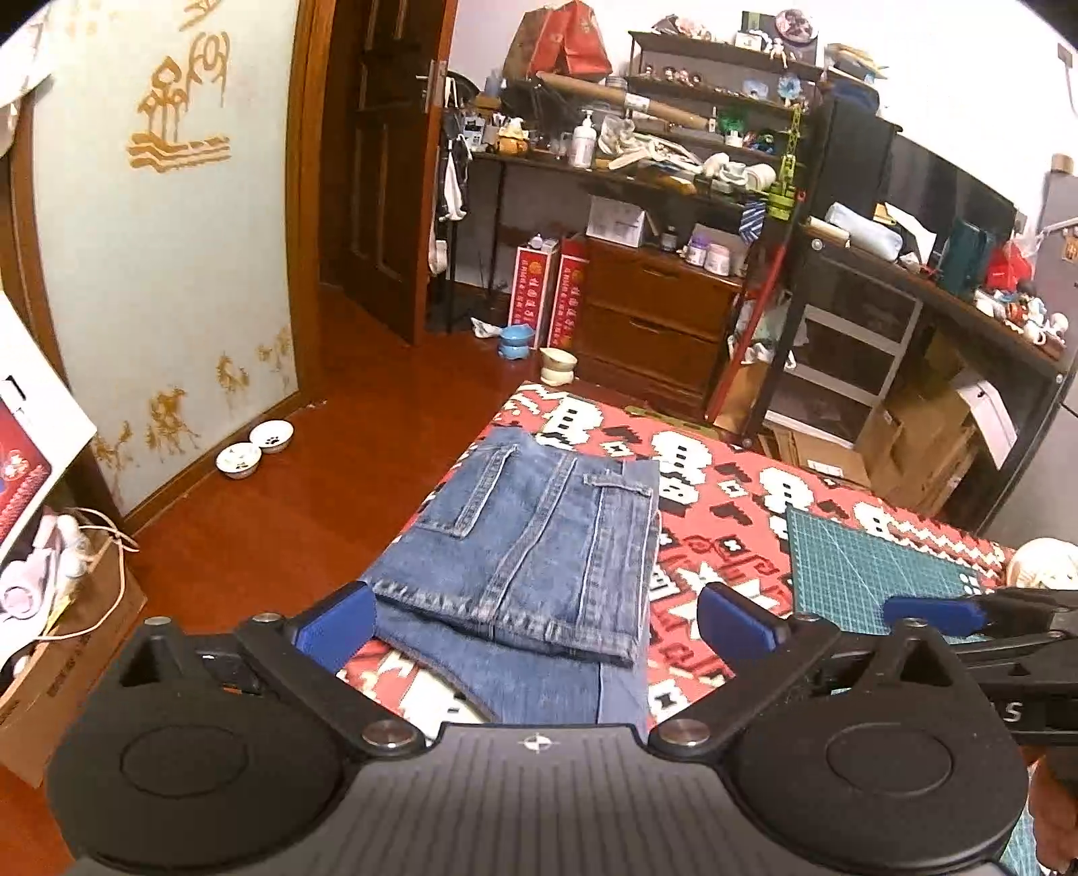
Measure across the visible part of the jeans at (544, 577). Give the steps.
True size ≈ 19.2 cm
Opposite edges: (373, 565), (646, 585)
Size in the image = sqrt((646 - 373)^2 + (585 - 565)^2) = 274 px
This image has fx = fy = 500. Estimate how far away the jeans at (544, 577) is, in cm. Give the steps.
Depth = focal length * true size / size in the image = 500 * 19.2 / 274 = 35.0 cm
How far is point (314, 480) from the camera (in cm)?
114.9
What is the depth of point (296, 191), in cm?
99.0
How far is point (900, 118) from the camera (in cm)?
98.3
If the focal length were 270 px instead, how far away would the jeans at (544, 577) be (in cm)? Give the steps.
Depth = focal length * true size / size in the image = 270 * 19.2 / 274 = 18.9 cm
